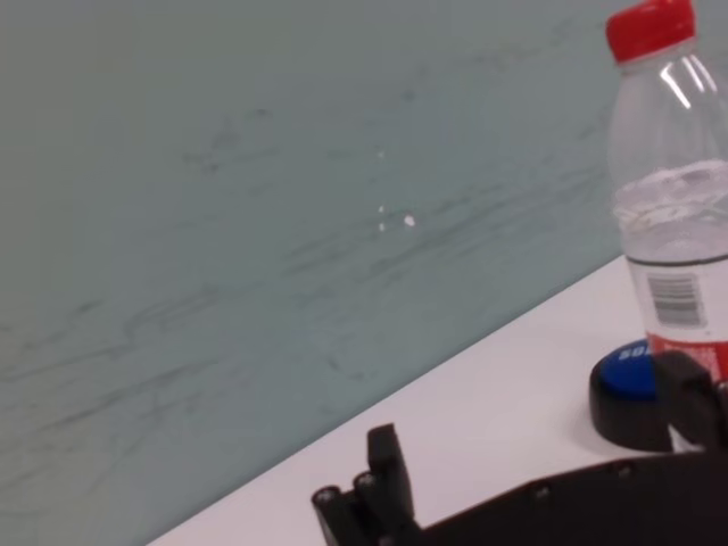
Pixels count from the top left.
Is it more than 0.92 metres from the camera to the surface at (342, 468)?
(1) Yes
(2) No
2
distance camera the surface at (468, 251)
(1) 2.230 metres
(2) 0.590 metres
(3) 1.431 metres
(4) 0.919 metres
2
what depth is the surface at (262, 238) at
(1) 0.494 metres
(2) 1.005 metres
1
Estimate depth: the surface at (148, 410).
(1) 0.463 metres
(2) 0.887 metres
(3) 0.242 metres
1
Please report the distance between the lens and the surface at (110, 232).
(1) 0.096 metres
(2) 0.206 metres
(3) 0.949 metres
(4) 0.442 metres
4
